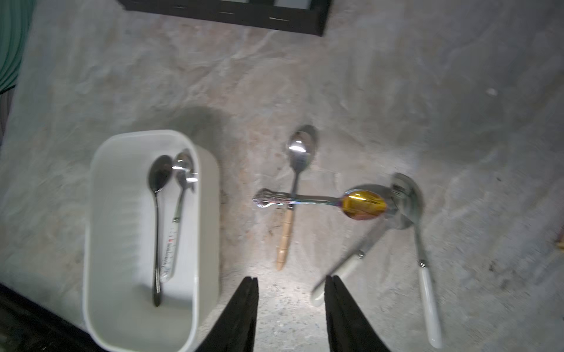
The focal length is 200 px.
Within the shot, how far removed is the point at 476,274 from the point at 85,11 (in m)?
0.672

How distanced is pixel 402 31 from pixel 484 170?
18.3cm

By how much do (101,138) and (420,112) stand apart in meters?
0.474

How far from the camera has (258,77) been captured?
0.280m

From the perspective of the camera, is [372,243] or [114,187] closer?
[372,243]

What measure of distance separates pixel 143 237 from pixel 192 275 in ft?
0.315

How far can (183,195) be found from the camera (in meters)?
0.289

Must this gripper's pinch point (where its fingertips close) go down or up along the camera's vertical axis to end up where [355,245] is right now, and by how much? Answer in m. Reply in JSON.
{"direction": "down", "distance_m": 0.032}

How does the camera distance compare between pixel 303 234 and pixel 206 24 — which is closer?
pixel 303 234

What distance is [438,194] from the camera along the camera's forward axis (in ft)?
0.755

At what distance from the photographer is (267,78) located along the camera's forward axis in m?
0.278

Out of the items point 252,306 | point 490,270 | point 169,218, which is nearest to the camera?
point 252,306

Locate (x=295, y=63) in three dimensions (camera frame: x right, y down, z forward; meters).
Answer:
(0.013, -0.142, 0.274)

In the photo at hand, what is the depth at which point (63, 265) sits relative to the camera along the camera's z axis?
1.089 ft

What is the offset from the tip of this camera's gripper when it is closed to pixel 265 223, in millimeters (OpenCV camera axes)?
(-28, 13, 174)

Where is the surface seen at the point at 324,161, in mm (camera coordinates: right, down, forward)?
(50, -15, 258)

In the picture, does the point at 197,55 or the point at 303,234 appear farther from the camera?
the point at 197,55

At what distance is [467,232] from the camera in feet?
0.727

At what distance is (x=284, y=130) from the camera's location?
271mm

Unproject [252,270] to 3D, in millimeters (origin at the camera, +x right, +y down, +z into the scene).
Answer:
(-46, 124, 270)

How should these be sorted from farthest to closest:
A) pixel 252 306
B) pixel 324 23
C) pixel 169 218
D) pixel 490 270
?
pixel 169 218 → pixel 324 23 → pixel 490 270 → pixel 252 306

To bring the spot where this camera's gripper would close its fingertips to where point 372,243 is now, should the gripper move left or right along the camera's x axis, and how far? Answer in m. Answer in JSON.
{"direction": "right", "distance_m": 0.105}

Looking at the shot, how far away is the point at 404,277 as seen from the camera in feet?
0.759

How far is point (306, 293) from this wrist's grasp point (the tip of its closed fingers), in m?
0.185

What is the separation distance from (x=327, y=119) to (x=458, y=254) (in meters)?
0.210

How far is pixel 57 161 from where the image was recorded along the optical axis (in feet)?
1.113

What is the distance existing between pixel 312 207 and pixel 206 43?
0.894 ft
